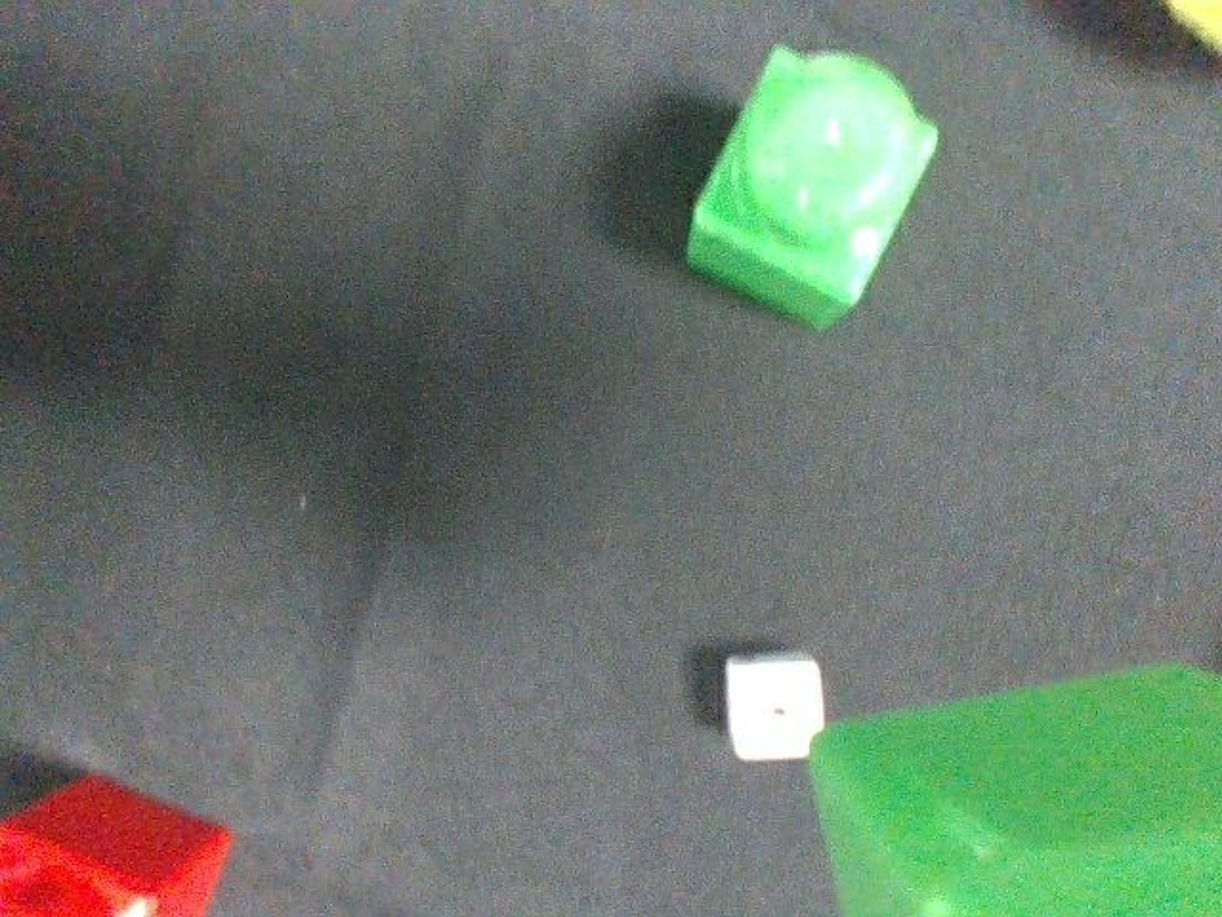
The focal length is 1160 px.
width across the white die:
18 mm
